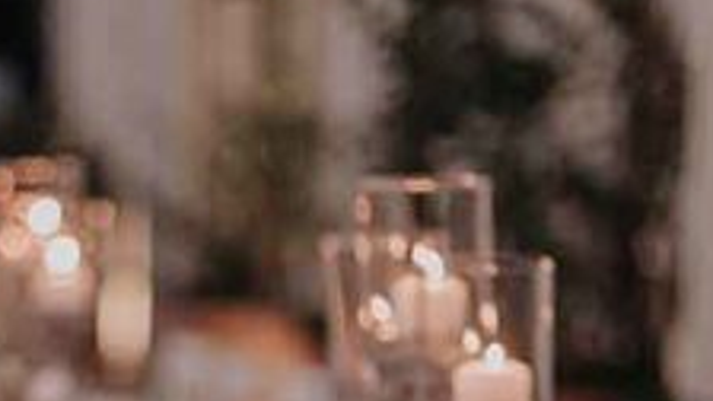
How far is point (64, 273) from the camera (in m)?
5.363
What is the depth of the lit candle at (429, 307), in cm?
305.1
